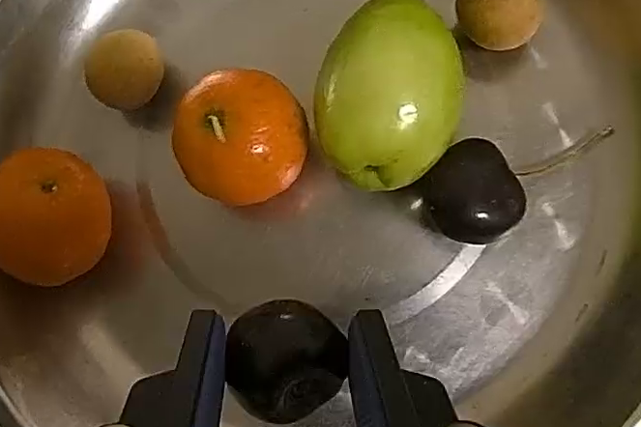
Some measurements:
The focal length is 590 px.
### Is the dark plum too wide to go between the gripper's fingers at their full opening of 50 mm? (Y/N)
N

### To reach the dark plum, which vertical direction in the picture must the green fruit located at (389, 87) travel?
down

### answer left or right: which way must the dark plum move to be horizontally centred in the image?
left

